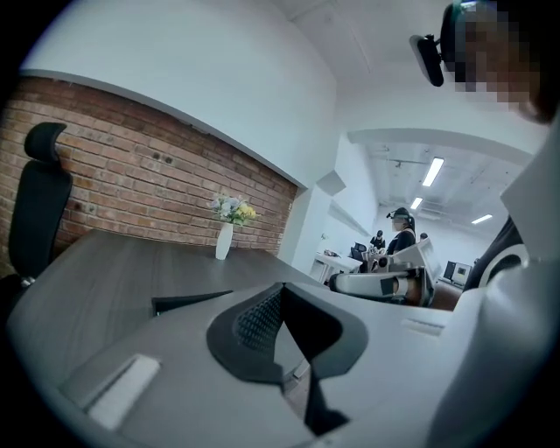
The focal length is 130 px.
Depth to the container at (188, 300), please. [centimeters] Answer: The camera is 22.1 cm from the container at (188, 300).
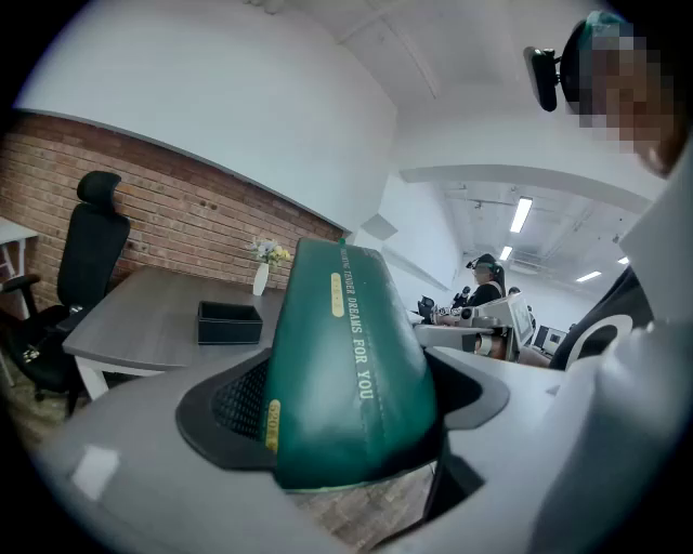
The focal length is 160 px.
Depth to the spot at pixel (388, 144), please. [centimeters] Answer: The camera is 139.1 cm from the spot at pixel (388, 144).
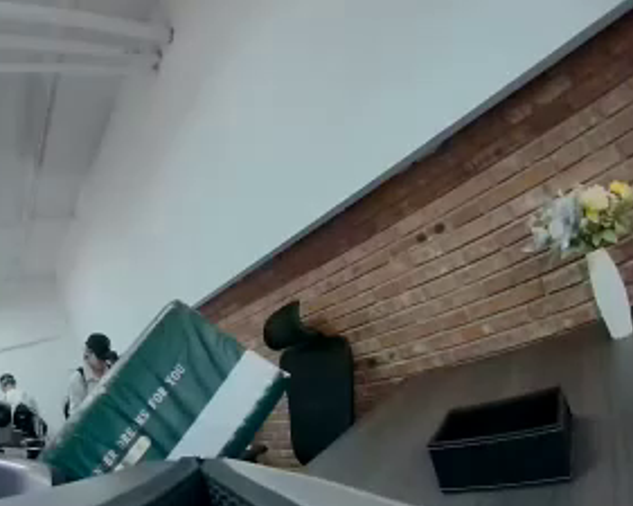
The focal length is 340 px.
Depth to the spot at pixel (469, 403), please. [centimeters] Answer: The camera is 78.6 cm from the spot at pixel (469, 403).
